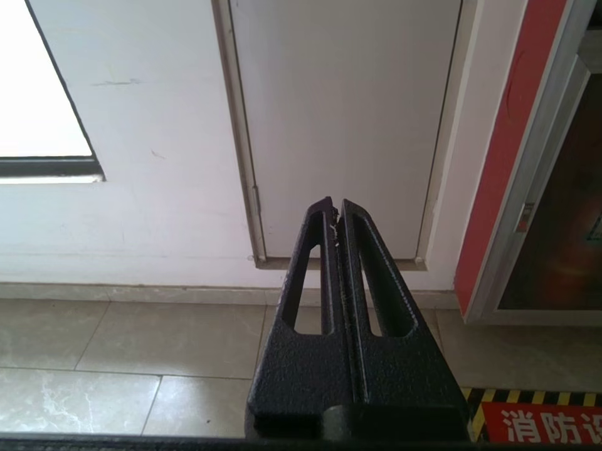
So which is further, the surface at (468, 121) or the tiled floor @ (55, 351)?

tiled floor @ (55, 351)

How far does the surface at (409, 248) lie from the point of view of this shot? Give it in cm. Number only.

131.7

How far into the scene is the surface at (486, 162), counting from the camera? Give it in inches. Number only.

41.0

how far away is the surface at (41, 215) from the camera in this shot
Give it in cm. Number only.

129.4

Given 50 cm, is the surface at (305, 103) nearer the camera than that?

no

